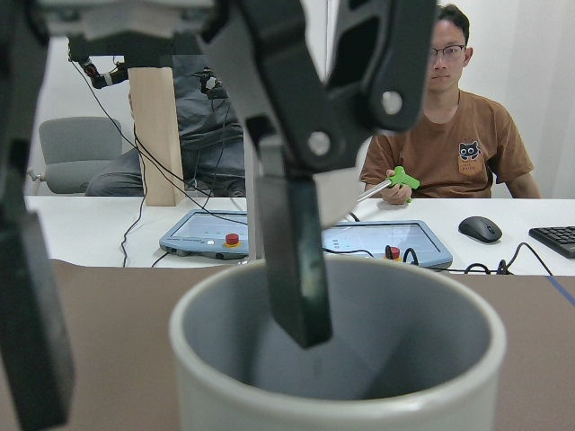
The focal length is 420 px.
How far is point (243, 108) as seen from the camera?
11.0 cm

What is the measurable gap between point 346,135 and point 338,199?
0.056ft

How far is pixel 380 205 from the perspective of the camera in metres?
1.23

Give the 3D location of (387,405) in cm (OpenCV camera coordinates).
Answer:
(1.9, 3.6, 7.9)

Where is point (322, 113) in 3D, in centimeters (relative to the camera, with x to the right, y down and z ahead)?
(0.8, -2.4, 9.8)

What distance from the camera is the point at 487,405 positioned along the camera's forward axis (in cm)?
9.2

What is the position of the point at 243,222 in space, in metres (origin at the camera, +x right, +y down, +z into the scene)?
(-0.114, 0.020, 1.036)

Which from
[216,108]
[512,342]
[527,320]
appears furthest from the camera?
[216,108]

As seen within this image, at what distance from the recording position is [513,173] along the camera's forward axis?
4.754ft

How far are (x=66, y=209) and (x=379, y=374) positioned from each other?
129.7 cm

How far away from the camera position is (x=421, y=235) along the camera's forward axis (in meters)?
0.94

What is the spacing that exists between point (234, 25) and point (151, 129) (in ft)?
3.85

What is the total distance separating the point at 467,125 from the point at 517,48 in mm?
1194

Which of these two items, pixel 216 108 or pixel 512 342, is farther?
pixel 216 108

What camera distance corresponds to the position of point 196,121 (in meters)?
1.54

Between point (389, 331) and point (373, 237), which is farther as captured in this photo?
point (373, 237)

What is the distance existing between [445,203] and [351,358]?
1178 mm

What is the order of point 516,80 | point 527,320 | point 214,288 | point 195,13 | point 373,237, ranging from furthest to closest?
point 516,80 → point 373,237 → point 527,320 → point 214,288 → point 195,13

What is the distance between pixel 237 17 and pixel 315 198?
1.81 inches

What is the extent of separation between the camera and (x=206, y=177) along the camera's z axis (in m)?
1.53

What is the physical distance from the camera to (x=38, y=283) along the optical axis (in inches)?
3.75

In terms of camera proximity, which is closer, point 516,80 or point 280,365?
point 280,365

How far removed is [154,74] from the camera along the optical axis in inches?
44.64
